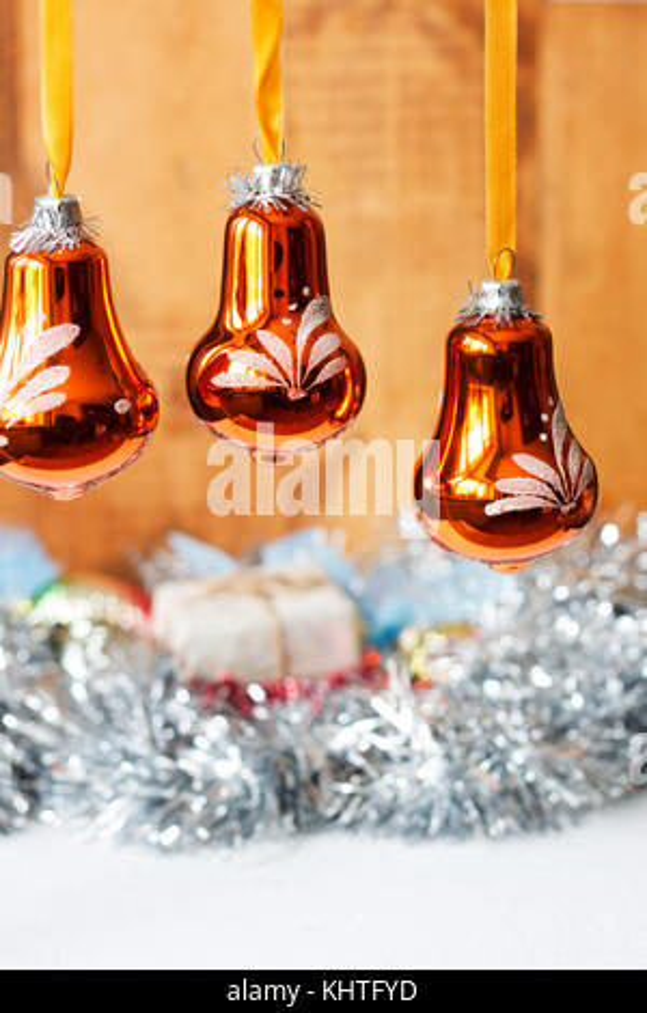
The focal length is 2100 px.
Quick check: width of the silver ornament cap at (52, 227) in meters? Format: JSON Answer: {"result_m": 0.020}
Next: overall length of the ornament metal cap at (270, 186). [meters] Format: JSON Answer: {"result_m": 0.020}
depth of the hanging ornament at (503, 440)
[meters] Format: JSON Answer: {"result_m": 0.559}
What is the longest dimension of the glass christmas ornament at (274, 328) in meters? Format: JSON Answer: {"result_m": 0.080}
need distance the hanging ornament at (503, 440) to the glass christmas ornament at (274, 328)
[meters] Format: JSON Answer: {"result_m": 0.069}
